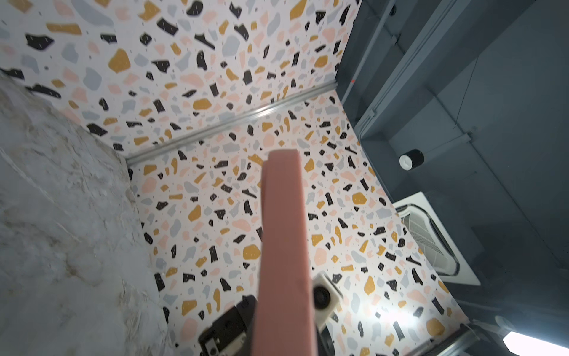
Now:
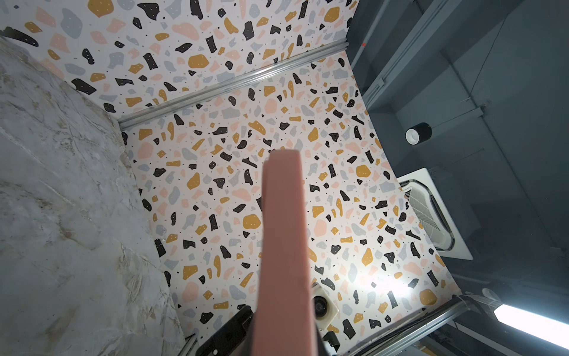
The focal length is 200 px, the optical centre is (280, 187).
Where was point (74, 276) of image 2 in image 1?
[76, 315]
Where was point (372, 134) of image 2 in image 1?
[365, 163]
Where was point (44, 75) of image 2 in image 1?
[64, 122]
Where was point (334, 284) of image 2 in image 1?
[337, 316]
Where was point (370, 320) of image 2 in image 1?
[377, 355]
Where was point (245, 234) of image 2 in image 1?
[245, 265]
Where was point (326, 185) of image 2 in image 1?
[324, 213]
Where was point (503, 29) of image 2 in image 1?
[477, 66]
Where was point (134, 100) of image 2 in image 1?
[142, 139]
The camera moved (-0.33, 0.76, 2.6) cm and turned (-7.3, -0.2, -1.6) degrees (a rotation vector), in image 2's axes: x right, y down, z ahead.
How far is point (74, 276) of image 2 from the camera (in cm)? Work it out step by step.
In image 1: (76, 315)
Lens distortion: small, but non-square pixels can throw off triangulation
Depth by eye ~ 34.4 cm
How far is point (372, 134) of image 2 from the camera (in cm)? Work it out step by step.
In image 1: (365, 163)
Lens distortion: small
Without the rotation = (365, 163) rotated by (7.3, 0.2, 1.6) degrees = (369, 139)
Disparity in y = 139 - 134 = 5 px, too small to triangulate
Depth by eye ~ 87.2 cm
